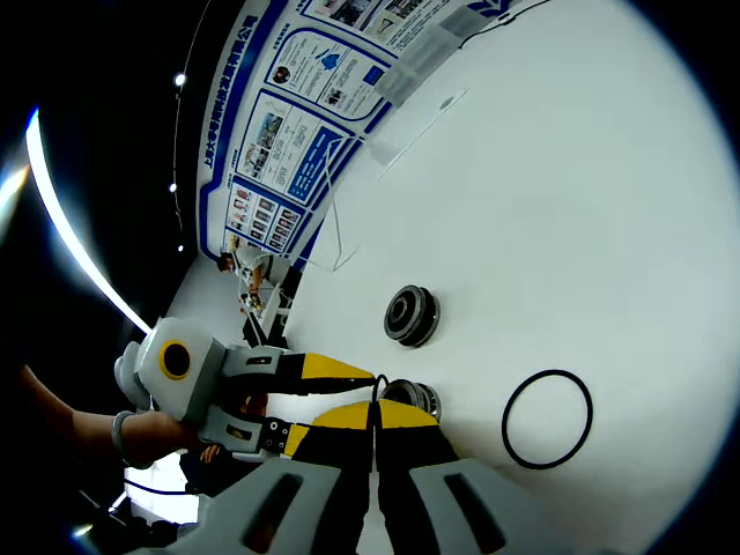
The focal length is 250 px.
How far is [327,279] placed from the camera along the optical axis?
0.487m

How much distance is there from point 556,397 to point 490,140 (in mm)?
225

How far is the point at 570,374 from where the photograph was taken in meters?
0.072

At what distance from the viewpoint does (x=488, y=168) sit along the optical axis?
0.179m

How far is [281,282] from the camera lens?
233.4 centimetres

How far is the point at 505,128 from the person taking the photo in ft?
0.569

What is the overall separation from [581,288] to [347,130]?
93.76 inches

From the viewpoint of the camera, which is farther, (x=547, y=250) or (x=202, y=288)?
(x=202, y=288)

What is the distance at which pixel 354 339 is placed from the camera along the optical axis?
0.263m

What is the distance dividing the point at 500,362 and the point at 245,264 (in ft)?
7.824

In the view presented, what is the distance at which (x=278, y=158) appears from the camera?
7.320 ft

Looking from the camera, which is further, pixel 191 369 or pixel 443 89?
pixel 443 89

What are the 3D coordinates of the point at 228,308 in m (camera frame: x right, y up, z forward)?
(-2.659, -0.409, 3.884)

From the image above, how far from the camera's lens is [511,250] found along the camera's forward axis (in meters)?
0.130

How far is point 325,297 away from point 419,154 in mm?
298

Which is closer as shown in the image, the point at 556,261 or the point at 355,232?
the point at 556,261

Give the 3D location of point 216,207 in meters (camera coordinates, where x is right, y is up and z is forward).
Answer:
(-2.286, 1.135, 2.889)
